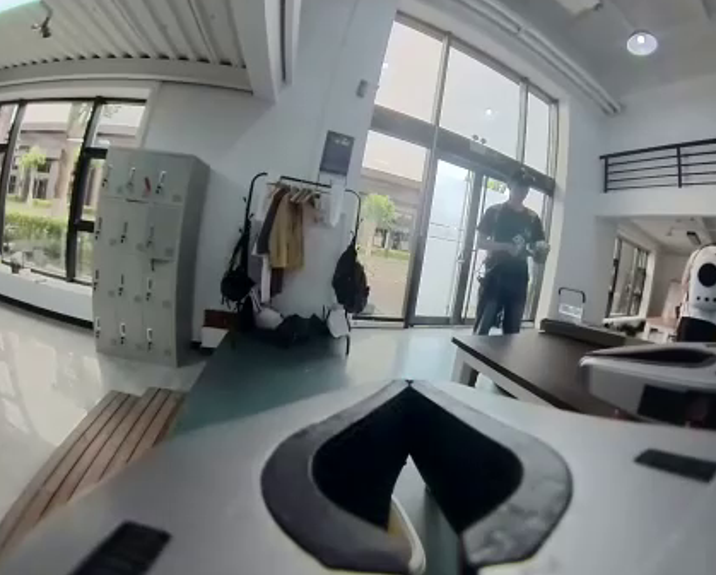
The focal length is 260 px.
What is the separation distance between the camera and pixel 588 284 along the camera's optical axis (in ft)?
13.052

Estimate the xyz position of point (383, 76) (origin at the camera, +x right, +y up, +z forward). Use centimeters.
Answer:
(22.4, 261.8, 257.3)

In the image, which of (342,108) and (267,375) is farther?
(342,108)

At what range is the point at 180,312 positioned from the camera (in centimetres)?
219.3

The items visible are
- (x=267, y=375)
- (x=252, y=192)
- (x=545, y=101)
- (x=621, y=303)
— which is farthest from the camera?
(x=621, y=303)

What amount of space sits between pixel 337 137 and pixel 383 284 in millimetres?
1819

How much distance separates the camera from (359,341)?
2.764 meters

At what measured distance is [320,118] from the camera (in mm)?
2374

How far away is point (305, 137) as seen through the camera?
2389mm

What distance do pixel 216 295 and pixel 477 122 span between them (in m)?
4.040

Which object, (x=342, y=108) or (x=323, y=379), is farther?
(x=342, y=108)

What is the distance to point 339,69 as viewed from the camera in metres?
2.271

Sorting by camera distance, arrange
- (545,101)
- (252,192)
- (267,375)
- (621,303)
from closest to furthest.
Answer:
(267,375), (252,192), (545,101), (621,303)

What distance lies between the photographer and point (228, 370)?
1840 mm

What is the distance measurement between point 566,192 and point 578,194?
424 millimetres

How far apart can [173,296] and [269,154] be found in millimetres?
1578

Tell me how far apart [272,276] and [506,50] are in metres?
4.556

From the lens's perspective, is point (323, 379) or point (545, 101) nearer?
point (323, 379)

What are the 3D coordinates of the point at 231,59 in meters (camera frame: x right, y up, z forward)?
(-1.333, 2.115, 1.858)

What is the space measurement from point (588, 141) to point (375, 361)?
5568 millimetres

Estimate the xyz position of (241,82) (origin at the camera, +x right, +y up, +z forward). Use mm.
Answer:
(-1228, 1928, 2015)

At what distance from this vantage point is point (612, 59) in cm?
205.4

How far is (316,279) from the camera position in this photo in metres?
2.701
